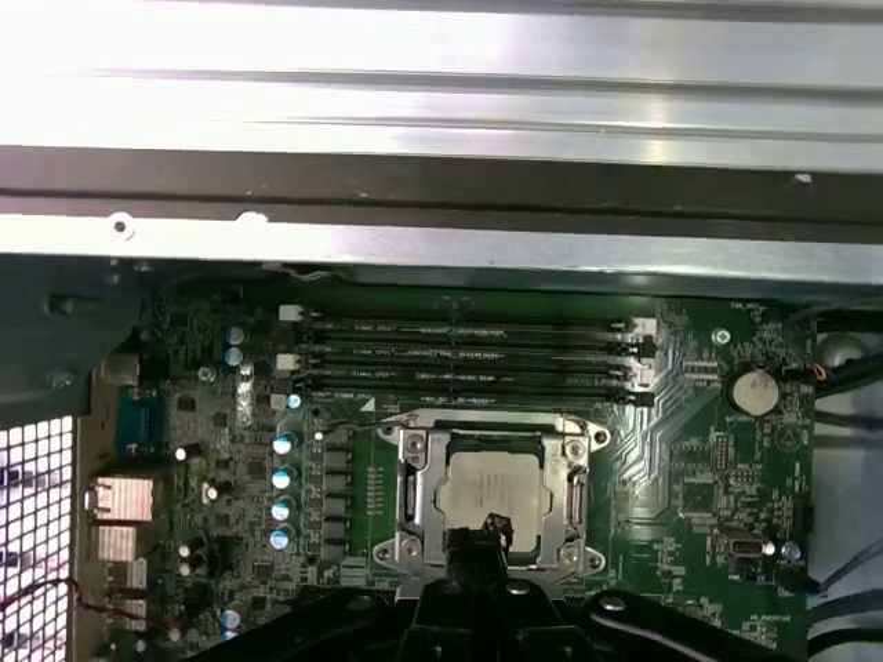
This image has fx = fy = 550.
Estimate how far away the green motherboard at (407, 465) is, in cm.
24.5
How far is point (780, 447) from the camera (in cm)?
24.3
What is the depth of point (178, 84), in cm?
26.2
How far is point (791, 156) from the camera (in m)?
0.266
